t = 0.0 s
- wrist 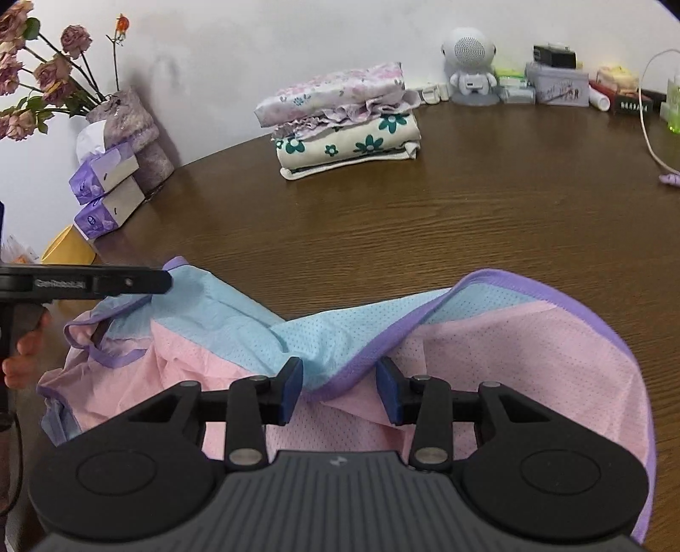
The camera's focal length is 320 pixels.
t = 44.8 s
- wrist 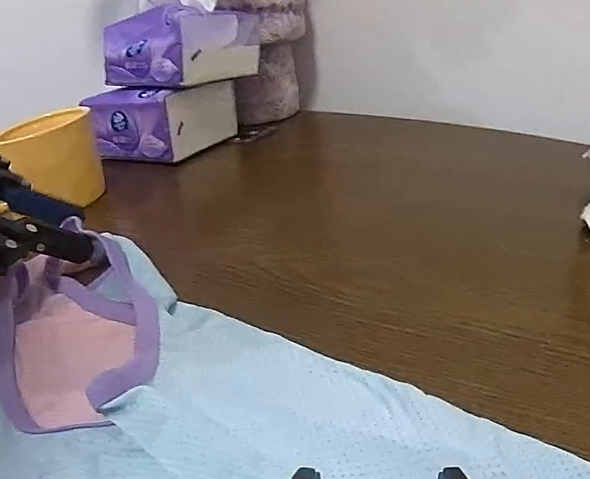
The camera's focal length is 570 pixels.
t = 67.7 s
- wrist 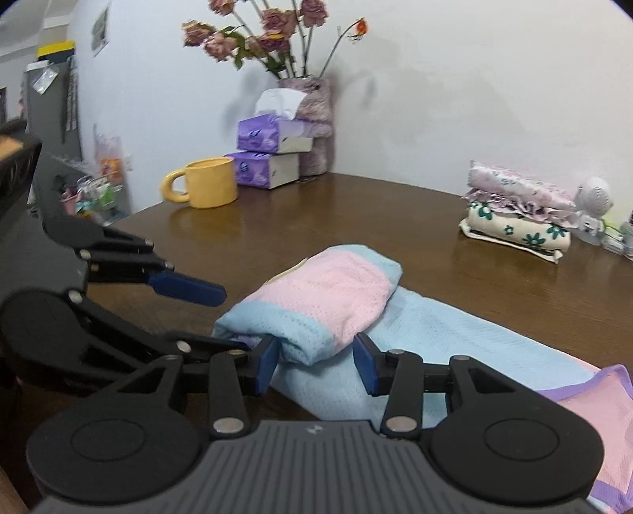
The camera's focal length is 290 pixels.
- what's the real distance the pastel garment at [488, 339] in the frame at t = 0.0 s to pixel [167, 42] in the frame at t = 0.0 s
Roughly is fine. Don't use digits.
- seventy-three centimetres
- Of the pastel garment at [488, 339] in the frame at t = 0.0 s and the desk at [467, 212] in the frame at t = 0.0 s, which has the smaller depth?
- the pastel garment
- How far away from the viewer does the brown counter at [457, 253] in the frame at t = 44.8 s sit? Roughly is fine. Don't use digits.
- thirty-three centimetres
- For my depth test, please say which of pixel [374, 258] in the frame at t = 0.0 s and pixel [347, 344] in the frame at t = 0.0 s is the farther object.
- pixel [374, 258] in the frame at t = 0.0 s
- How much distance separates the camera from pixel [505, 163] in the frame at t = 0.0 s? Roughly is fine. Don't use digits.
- twenty-seven centimetres
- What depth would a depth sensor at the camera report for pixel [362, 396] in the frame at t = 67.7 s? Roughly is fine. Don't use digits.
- sixteen centimetres
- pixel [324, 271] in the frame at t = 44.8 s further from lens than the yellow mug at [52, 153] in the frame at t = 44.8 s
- no
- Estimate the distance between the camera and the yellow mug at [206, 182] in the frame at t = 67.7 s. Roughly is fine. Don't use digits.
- forty-seven centimetres
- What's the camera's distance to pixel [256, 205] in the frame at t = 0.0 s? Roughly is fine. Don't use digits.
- thirty-five centimetres
